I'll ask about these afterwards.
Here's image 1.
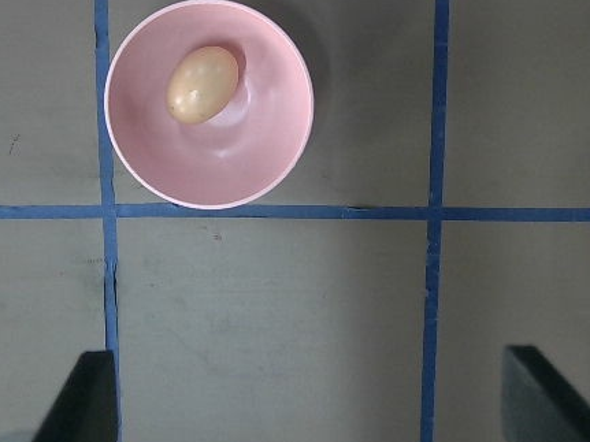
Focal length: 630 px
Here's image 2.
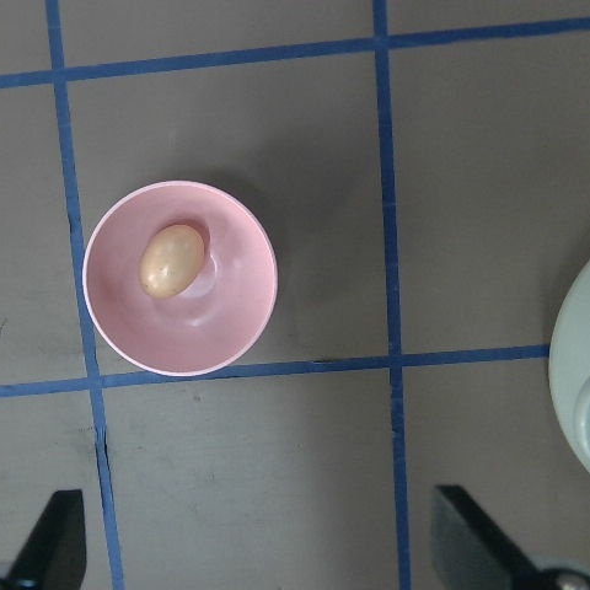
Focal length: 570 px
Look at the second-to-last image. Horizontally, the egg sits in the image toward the left.
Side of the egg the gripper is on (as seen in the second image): right
